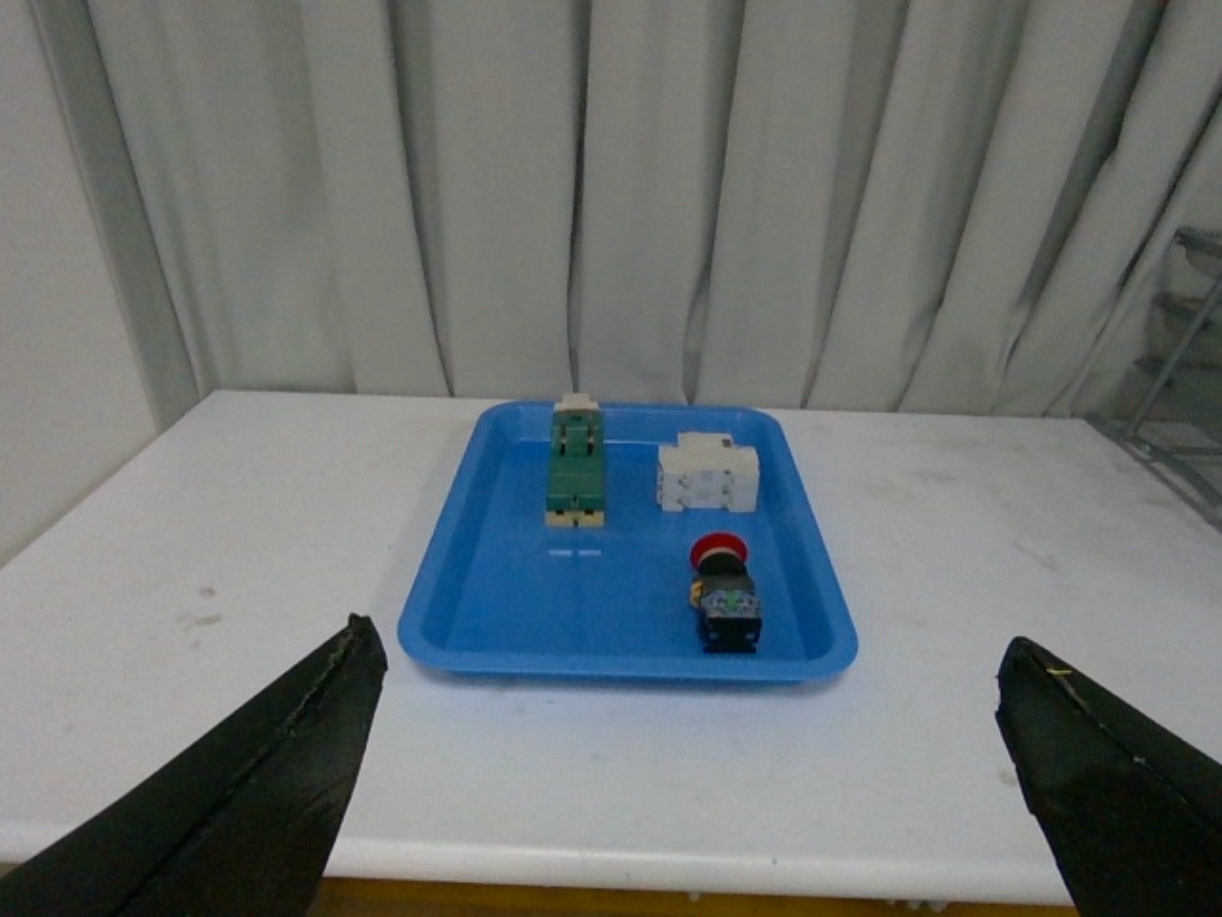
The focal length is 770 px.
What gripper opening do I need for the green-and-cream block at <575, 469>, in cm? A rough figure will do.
approx. 4 cm
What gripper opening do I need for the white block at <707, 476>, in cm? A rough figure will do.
approx. 8 cm
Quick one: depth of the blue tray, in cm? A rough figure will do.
approx. 52 cm
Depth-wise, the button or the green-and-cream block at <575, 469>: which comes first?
the button
